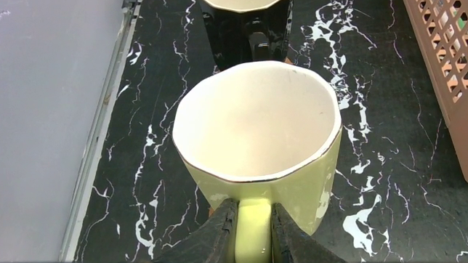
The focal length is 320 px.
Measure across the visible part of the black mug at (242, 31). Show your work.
True size ≈ 7.2 cm
Edges: (206, 31), (287, 31)
Apparent size = 287 - 206 = 81 px
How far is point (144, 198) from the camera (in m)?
0.304
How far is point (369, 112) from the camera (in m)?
0.337
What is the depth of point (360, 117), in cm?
33.5
